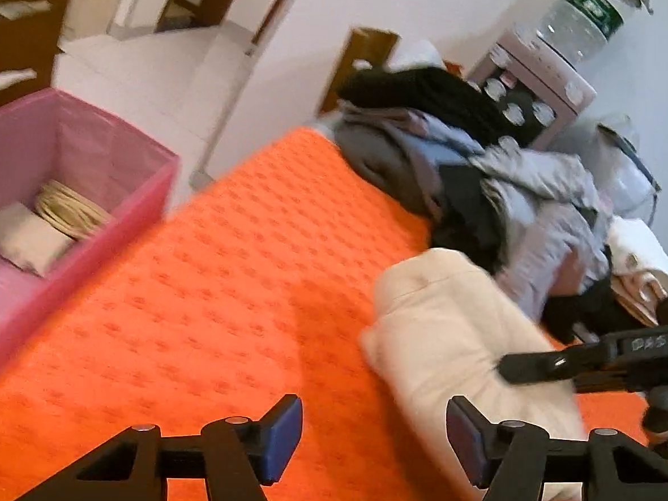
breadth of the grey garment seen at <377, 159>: 0.061m
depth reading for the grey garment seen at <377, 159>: 0.525m
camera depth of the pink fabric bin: 0.523m
